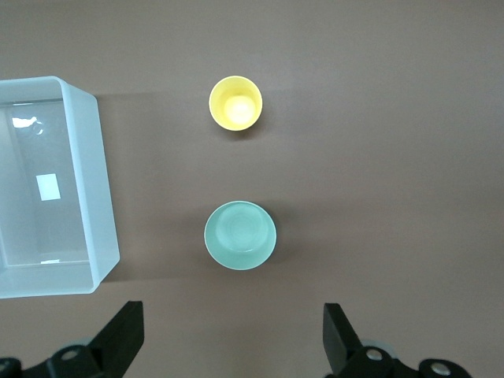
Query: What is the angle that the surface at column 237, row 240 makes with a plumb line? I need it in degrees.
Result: 88°.
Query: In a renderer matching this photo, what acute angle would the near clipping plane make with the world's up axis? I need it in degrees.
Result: 81°.
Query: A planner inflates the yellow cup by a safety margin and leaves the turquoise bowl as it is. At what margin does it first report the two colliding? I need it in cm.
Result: 12 centimetres.
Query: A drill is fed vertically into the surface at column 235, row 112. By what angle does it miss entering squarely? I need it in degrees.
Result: 1°.
